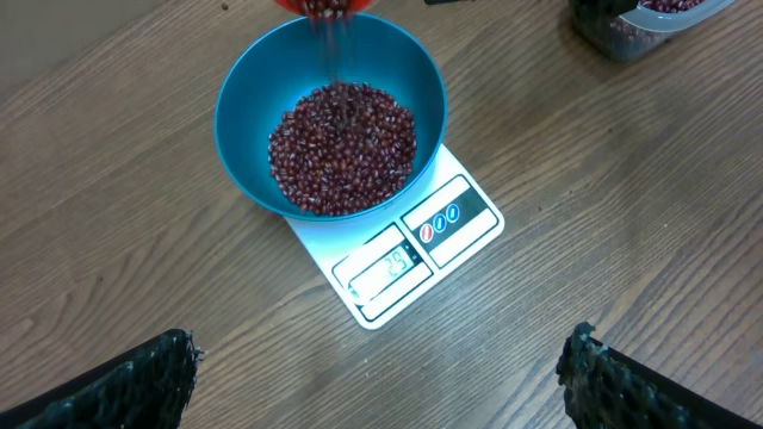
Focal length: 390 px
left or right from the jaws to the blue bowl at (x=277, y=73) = left
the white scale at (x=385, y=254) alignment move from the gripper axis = 0.2 centimeters right and 10.2 centimeters down
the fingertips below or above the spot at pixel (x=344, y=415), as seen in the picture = above
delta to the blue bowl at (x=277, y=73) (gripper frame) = 8.8 centimeters left, 3.7 centimeters up and 27.0 centimeters forward
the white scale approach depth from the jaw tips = 21.1 centimeters
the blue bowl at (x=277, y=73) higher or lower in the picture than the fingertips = higher
